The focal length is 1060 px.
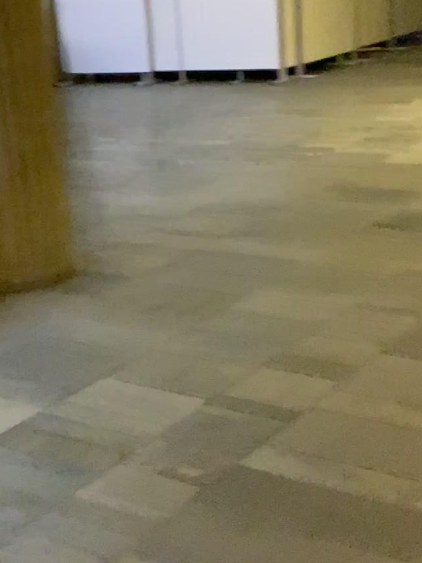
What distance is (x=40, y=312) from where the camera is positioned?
4363 millimetres

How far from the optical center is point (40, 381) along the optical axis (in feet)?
12.1

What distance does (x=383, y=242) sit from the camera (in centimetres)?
494

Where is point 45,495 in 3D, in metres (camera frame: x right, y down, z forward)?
(-0.45, 0.59, 2.88)

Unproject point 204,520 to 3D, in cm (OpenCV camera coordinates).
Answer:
(-2, 61, 271)

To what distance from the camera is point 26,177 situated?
182 inches

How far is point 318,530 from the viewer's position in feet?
8.64

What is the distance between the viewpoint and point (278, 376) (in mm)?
3576

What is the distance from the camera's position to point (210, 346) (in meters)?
3.88

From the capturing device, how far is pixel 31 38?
4515 mm

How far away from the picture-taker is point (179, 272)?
472cm
